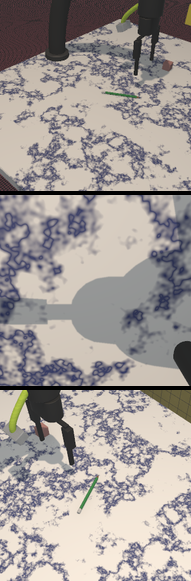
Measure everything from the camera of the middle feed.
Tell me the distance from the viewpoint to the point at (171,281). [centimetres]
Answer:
17.7 cm from the camera.
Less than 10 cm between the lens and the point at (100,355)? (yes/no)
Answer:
no
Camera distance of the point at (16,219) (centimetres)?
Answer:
The depth is 14.8 cm.
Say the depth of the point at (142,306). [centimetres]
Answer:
Depth: 18.2 cm.
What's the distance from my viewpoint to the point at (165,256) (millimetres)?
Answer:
169 mm or so.
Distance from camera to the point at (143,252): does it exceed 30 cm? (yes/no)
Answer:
no
